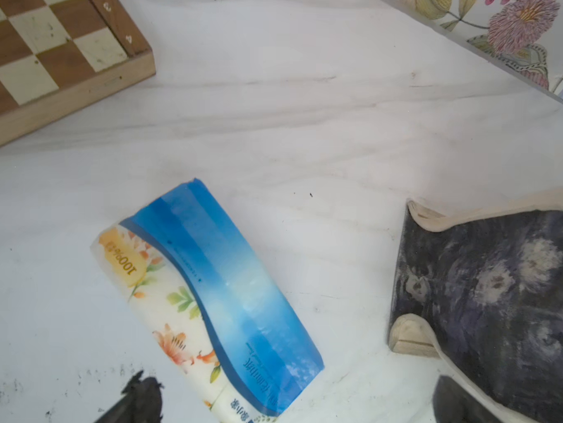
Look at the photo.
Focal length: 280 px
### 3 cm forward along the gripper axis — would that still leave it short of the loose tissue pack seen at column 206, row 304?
yes

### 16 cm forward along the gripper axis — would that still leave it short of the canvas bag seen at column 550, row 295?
no

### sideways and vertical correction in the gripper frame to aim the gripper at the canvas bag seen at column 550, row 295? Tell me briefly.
Move the gripper 16.8 cm right and 2.9 cm down.

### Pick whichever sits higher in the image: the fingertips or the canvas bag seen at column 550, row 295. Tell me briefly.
In the image, the canvas bag seen at column 550, row 295 appears higher than the fingertips.

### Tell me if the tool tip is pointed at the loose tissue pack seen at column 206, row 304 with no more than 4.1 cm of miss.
no

